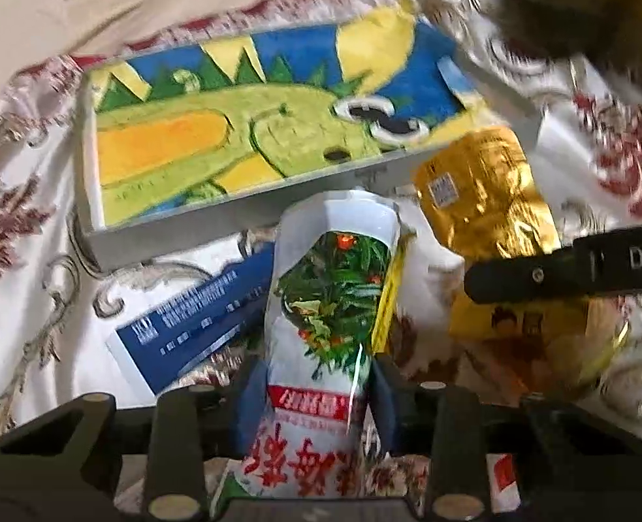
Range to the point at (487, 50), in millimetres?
It's about 462 mm away.
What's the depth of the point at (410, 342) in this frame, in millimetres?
The depth is 265 mm.
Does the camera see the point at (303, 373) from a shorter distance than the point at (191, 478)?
No.
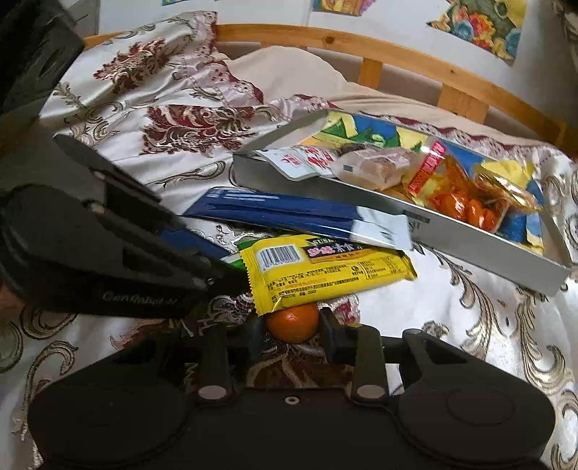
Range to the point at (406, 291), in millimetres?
It's about 169 mm away.
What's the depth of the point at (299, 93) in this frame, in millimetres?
The depth is 449 mm.
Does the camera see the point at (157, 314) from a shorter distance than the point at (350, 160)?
Yes.
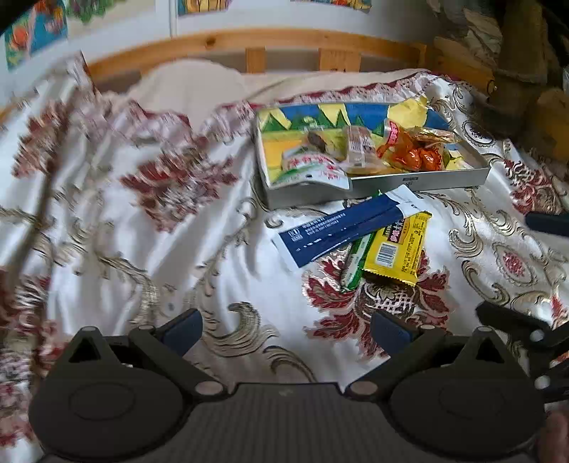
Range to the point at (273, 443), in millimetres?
It's about 42 mm away.
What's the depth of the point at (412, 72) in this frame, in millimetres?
The depth is 502 mm.
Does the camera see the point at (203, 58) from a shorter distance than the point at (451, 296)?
No.
